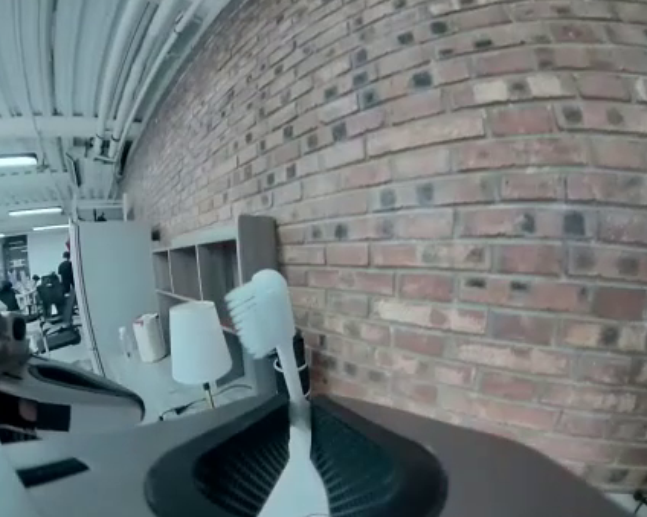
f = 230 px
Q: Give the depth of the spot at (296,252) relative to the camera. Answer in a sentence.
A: The distance between the lens and the spot at (296,252) is 24.8 inches.
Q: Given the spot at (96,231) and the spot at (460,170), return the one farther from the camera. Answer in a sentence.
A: From the camera's viewpoint, the farther of the spot at (96,231) and the spot at (460,170) is the spot at (96,231).
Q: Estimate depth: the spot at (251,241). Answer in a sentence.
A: The z-distance from the camera to the spot at (251,241) is 23.4 inches.
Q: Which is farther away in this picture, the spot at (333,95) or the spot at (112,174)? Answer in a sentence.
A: Comparing the spot at (333,95) with the spot at (112,174), the object at greater depth is the spot at (112,174).
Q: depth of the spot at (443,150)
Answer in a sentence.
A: The estimated depth of the spot at (443,150) from the camera is 15.6 inches.
